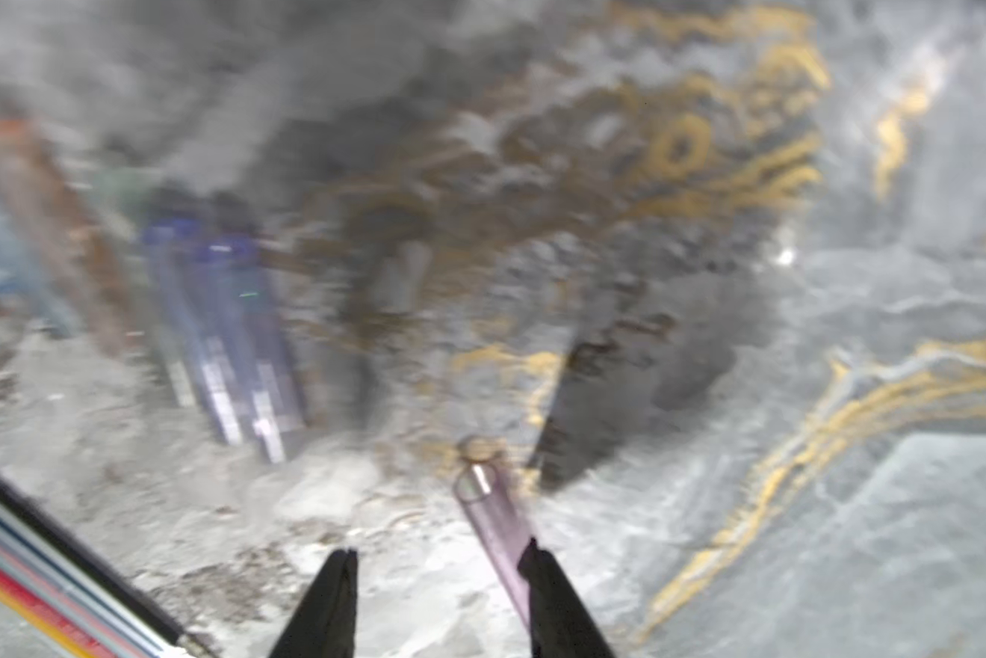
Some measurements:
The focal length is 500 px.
- the purple-tinted cover at pixel (491, 508) lateral offset from jaws: right 0.9 centimeters
- the purple-tinted cover at pixel (491, 508) depth from viewpoint: 11.0 centimeters
